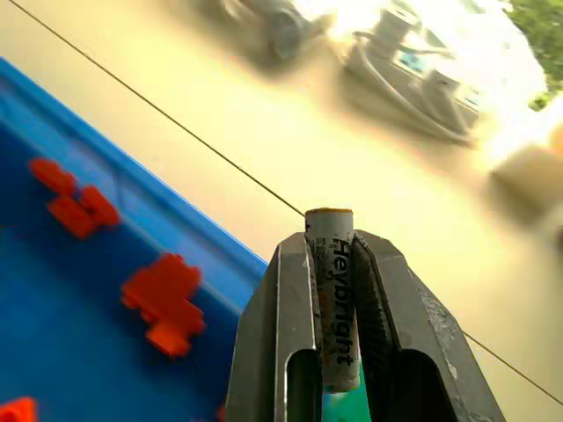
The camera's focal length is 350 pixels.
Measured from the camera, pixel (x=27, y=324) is 190 millimetres away.
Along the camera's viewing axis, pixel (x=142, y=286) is 204 millimetres out.
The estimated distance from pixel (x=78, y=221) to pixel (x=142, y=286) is 62 millimetres.
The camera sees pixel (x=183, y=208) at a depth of 193 millimetres.
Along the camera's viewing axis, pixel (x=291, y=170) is 303 millimetres out.
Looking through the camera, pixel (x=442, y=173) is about 356 millimetres away.
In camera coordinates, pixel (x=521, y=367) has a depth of 270 millimetres.
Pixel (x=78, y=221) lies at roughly 220 millimetres from the camera.
